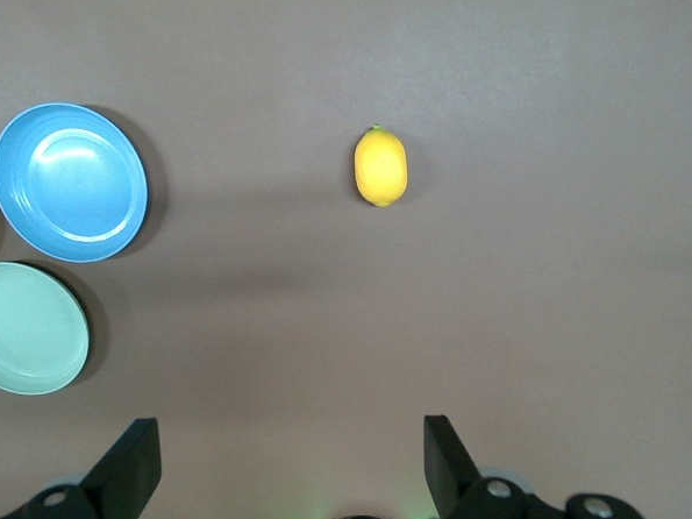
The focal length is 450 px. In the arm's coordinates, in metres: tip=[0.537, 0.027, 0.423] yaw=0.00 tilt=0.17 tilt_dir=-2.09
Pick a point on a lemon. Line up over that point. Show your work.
Lemon: at (380, 161)
Spot straight below the gripper: (338, 220)
Error right in the image ≈ 0.048 m
Error up in the image ≈ 0.076 m
Image right, in the arm's axes = (cos(yaw), sin(yaw)) = (cos(0.00), sin(0.00)) = (1.000, 0.000)
Image up, in the arm's axes = (-sin(yaw), cos(yaw)) = (0.000, 1.000)
Move = error right * image right + error up * image up = 0.048 * (1.000, 0.000) + 0.076 * (0.000, 1.000) = (0.048, 0.076) m
Goal = tip + move = (0.537, 0.027) + (0.048, 0.076) = (0.585, 0.103) m
Length of the move = sqrt(0.048^2 + 0.076^2) = 0.090 m
Lined up to begin with (within 0.02 m)? 0.090 >= 0.02, so no
